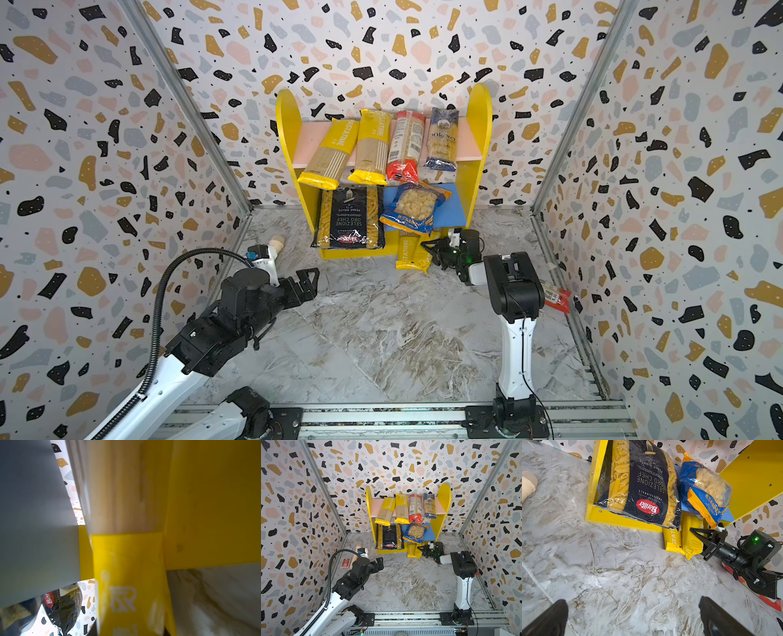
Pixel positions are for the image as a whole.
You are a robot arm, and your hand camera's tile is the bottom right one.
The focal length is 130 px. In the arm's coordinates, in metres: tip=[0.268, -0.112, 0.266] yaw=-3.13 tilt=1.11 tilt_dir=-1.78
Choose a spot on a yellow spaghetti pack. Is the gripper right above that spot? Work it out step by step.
Yellow spaghetti pack: at (691, 539)
Where the gripper would land: (585, 622)
Error right in the picture ≈ 0.299 m
Error up in the picture ≈ 0.221 m
Picture right, in the arm's axes = (cos(yaw), sin(yaw)) = (cos(-3.13), sin(-3.13)) = (-1.000, -0.012)
Picture up, in the arm's axes = (-sin(yaw), cos(yaw)) = (0.012, -1.000)
Move = error right · picture right + error up · picture up = 0.299 · (-1.000, -0.012) + 0.221 · (0.012, -1.000) = (-0.296, -0.225) m
New position = tip + move = (0.268, -0.112) + (-0.296, -0.225) = (-0.028, -0.337) m
Length of the move = √((-0.296)² + (-0.225)²) = 0.372 m
Lined up (within 0.02 m)? 0.372 ≥ 0.02, so no
